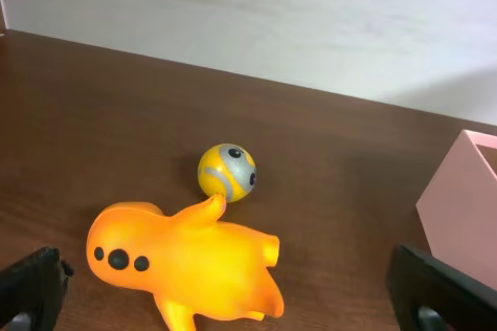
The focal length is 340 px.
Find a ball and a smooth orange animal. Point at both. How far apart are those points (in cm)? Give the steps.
Ball: pixel (226, 168), depth ~ 30.6 cm
Smooth orange animal: pixel (191, 258), depth ~ 21.5 cm
Offset in the image plane ~ 5.4 cm
Depth offset = 30.6 - 21.5 = 9.1 cm
Straight-line distance = sqrt(offset in the image plane**2 + depth offset**2) = sqrt(5.4**2 + 9.1**2) = 10.6 cm
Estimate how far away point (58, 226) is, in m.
0.29
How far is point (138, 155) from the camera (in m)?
0.39
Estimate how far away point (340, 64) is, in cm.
57.4
